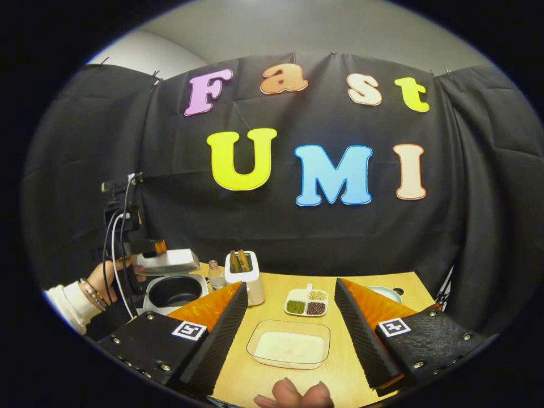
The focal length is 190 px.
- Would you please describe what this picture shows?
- A wide-angle view shows two dark gripper jaws with orange parts over a wooden table holding a clear tray, a divided dish and other containers, in front of a black curtain with colourful letters, while a hand reaches in at the left.
- Depth to the wooden table at (385,280), please.
- 63.4 centimeters.
- Depth reading at the spot at (306,304)?
- 58.1 centimeters.
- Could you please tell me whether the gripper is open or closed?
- It is open.
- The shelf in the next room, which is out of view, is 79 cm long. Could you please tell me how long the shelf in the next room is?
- The shelf in the next room is 79 cm long.
- For the log: distance between the spot at (231,83) and the wooden table at (385,280)?
- 130.7 centimeters.
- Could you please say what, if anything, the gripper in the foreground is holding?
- The gripper doesn't appear to be holding anything.
